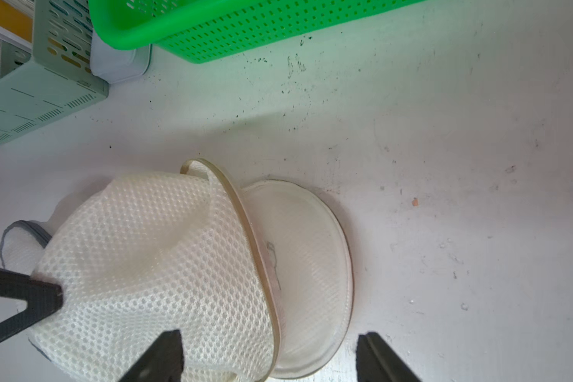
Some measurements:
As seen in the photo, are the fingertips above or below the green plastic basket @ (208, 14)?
below
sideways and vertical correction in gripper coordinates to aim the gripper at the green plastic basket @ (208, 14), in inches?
2.0 inches left, then 4.6 inches up
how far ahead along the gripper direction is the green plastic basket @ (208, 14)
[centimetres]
16.7 centimetres
